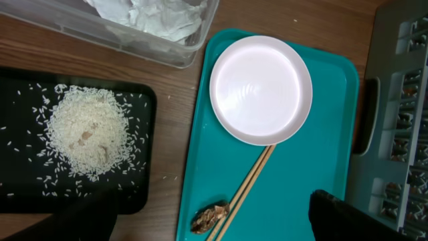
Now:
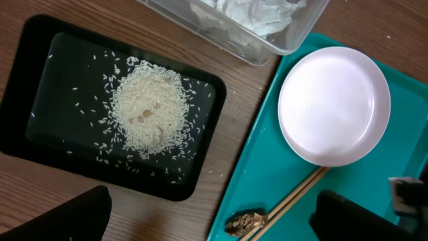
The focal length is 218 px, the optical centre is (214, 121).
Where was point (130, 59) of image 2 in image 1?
[58, 87]
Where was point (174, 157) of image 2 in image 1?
[124, 172]
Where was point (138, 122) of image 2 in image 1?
[79, 145]
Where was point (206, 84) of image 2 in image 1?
[140, 95]
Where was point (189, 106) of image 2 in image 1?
[128, 119]
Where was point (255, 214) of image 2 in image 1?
[215, 207]
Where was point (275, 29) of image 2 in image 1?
[189, 32]
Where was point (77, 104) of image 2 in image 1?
[9, 143]
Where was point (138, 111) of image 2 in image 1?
[76, 135]
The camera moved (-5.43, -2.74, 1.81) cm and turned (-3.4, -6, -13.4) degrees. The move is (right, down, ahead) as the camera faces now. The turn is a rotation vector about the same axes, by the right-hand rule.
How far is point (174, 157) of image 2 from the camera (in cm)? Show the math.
In image 1: (124, 172)
Lens distortion: small
With the camera's turn undone = (124, 172) rotated by (3.4, 6, 13.4) degrees = (143, 138)
Shift in x = 143 - 174 = -31 px
Pixels from centre = 143 - 214 = -71 px
Depth = (focal length · move right - pixels from centre · move ahead) / shift = (218 · (-5.43) - (-71) · 1.81) / (-31) = (-1183.74 - (-128.51)) / (-31) = -1055.23 / (-31) = 34.0 cm
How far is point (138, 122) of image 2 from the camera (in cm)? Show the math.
In image 1: (79, 145)
Lens distortion: small
With the camera's turn undone = (79, 145) rotated by (3.4, 6, 13.4) degrees = (108, 104)
Shift in x = 108 - 138 = -30 px
Pixels from centre = 108 - 214 = -106 px
Depth = (focal length · move right - pixels from centre · move ahead) / shift = (218 · (-5.43) - (-106) · 1.81) / (-30) = (-1183.74 - (-191.86)) / (-30) = -991.88 / (-30) = 33.1 cm
